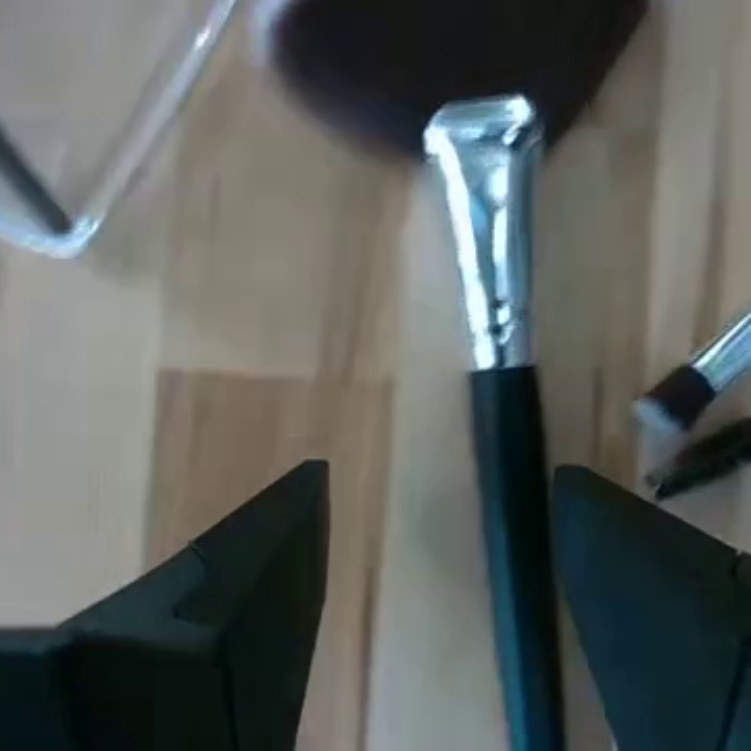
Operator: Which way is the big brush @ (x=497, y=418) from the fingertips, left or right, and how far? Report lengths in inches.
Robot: right by 0.3
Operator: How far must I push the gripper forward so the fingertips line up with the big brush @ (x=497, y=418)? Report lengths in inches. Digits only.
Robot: 0.4
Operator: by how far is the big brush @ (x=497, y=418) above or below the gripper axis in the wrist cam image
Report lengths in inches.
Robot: up by 0.4
